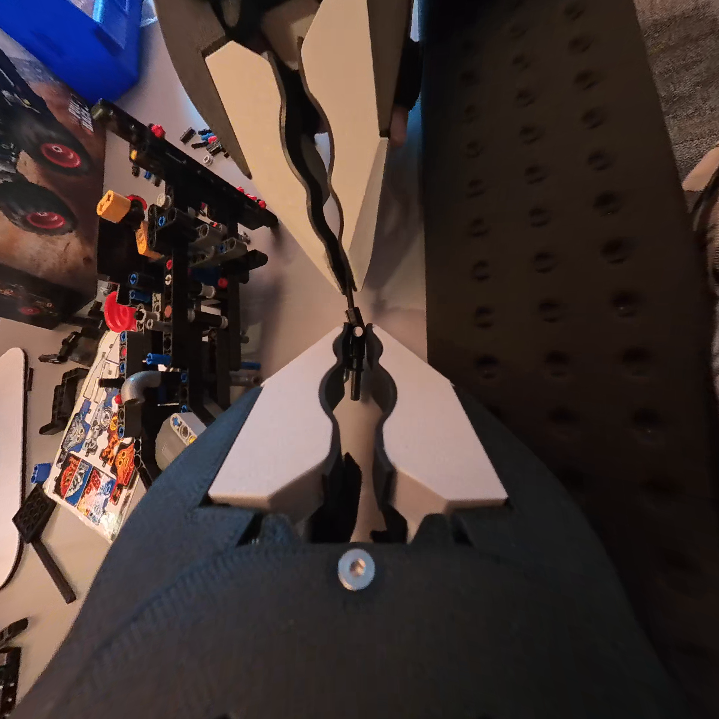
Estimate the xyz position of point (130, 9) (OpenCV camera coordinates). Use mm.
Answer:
(-271, -414, 357)

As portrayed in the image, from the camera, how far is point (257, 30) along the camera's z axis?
114mm

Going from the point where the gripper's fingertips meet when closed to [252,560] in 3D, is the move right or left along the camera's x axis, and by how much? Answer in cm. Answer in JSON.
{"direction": "left", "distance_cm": 1.8}

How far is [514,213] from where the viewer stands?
0.431ft

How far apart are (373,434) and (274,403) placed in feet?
0.253

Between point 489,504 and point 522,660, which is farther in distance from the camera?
point 489,504

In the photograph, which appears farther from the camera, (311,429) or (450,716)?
(311,429)

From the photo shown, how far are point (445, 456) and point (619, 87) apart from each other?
0.172m

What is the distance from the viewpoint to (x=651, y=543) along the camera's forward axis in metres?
0.091

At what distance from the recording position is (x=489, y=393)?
0.119 metres

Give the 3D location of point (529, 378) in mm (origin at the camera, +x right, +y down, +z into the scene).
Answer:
(65, 7, 115)

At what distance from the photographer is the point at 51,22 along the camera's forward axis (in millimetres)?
294

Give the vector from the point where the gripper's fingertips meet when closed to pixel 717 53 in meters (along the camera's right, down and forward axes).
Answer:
(0.906, -0.759, 0.612)

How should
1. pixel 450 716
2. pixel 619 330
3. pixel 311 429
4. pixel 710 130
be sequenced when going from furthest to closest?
pixel 710 130 > pixel 619 330 > pixel 311 429 > pixel 450 716

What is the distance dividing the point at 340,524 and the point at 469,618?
0.111 m

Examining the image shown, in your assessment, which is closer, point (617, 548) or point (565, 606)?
point (565, 606)

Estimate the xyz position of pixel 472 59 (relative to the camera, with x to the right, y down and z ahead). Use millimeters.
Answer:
(59, -157, 158)

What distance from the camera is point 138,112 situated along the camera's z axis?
0.337m

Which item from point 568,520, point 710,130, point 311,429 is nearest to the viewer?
point 568,520

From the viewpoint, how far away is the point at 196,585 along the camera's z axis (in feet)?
0.156

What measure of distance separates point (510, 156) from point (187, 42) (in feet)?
0.450

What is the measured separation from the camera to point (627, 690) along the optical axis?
0.125ft

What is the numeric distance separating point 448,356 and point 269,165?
0.361 ft

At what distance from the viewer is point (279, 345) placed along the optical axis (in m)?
0.189

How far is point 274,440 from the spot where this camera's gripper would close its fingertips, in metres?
0.086

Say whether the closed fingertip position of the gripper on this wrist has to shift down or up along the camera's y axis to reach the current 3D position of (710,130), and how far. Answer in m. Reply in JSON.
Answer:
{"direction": "up", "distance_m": 0.542}

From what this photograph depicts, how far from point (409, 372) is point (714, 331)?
0.099m
